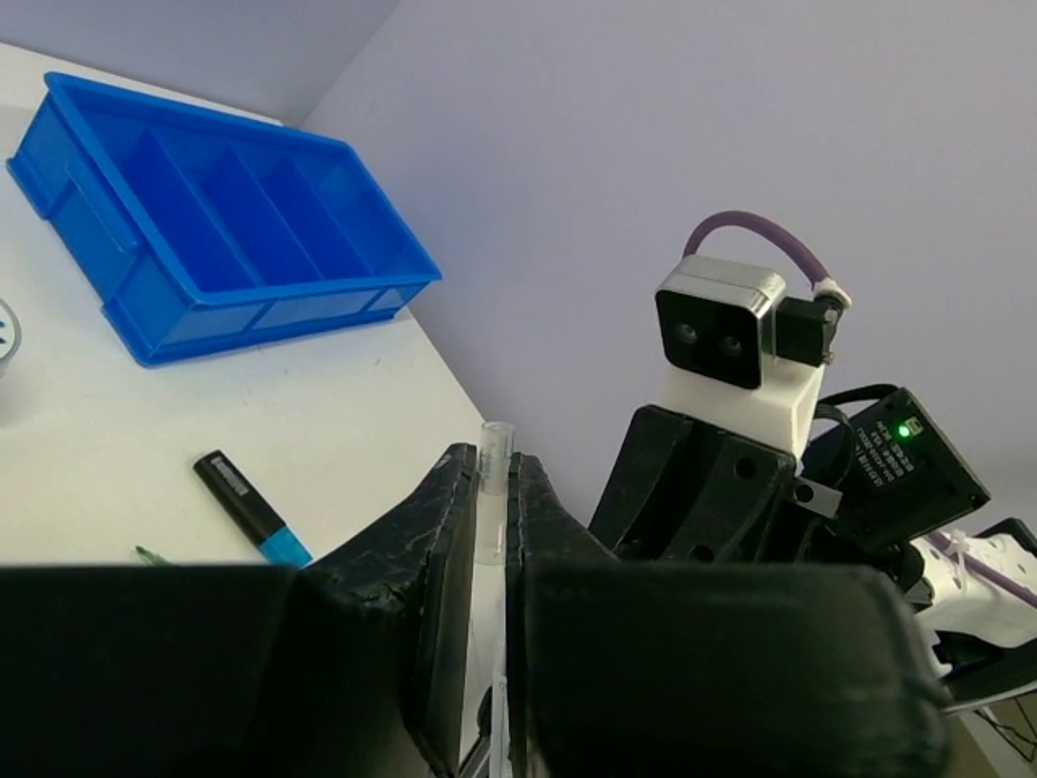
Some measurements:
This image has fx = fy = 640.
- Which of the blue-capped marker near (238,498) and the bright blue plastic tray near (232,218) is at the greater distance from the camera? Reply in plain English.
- For the blue-capped marker near (238,498) versus the bright blue plastic tray near (232,218), the deeper object is the bright blue plastic tray.
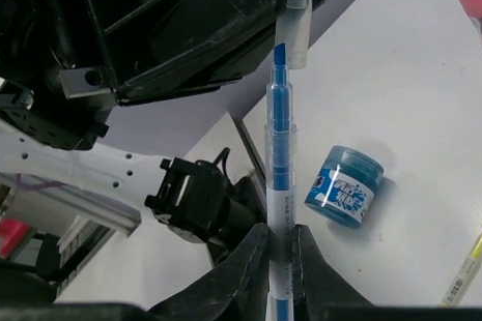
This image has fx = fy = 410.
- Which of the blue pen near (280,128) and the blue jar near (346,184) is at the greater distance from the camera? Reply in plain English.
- For the blue pen near (280,128) versus the blue jar near (346,184), the deeper object is the blue jar.
